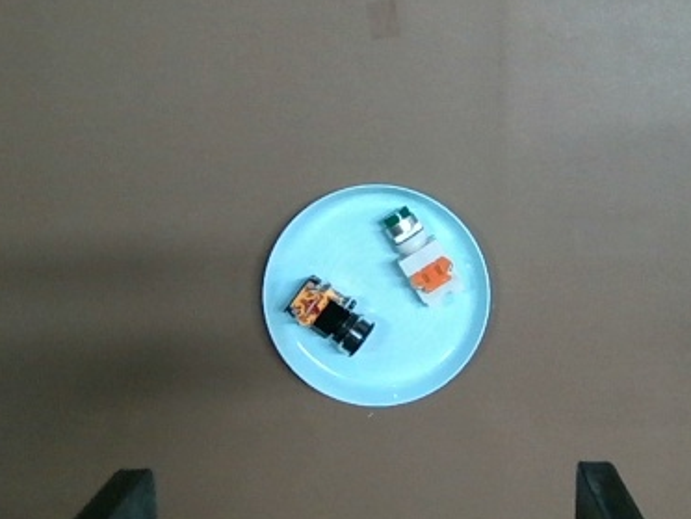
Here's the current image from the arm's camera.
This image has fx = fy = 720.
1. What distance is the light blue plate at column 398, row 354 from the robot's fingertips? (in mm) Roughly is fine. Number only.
444
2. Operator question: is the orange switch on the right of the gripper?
No.
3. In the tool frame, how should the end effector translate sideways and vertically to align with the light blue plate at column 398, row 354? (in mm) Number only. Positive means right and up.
[-7, -98]
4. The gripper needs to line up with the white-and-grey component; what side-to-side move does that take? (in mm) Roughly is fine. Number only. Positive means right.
10
